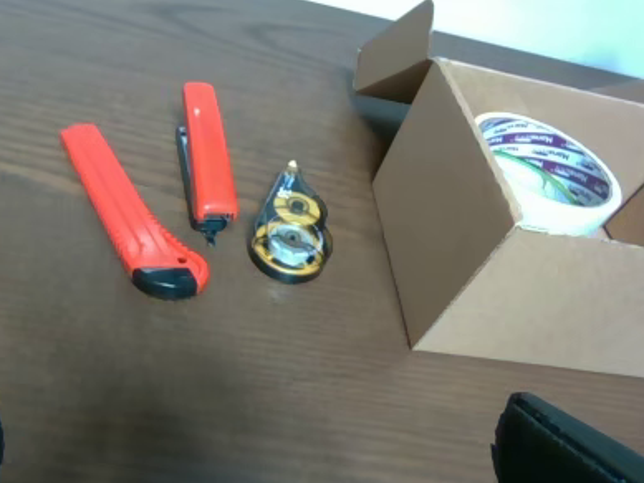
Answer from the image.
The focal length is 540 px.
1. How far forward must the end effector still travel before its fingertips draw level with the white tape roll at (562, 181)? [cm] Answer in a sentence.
Only counting the approach direction, the white tape roll at (562, 181) is forward of the fingertip plane by 21.6 cm.
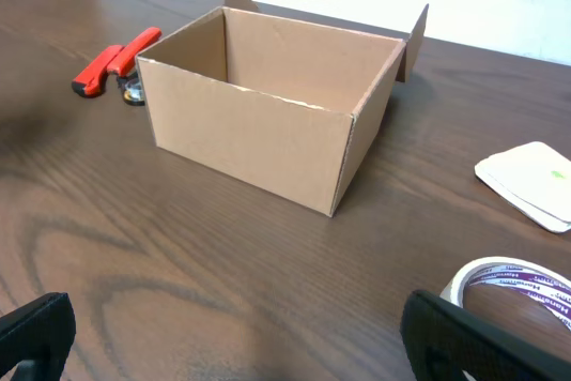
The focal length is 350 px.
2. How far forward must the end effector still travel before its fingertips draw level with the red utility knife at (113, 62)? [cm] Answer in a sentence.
Only counting the approach direction, the red utility knife at (113, 62) is forward of the fingertip plane by 39.3 cm.
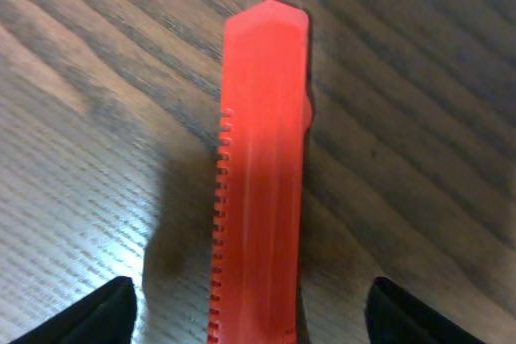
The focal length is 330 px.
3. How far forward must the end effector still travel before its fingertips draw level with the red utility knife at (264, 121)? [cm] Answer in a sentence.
Only counting the approach direction, the red utility knife at (264, 121) is forward of the fingertip plane by 1.6 cm.
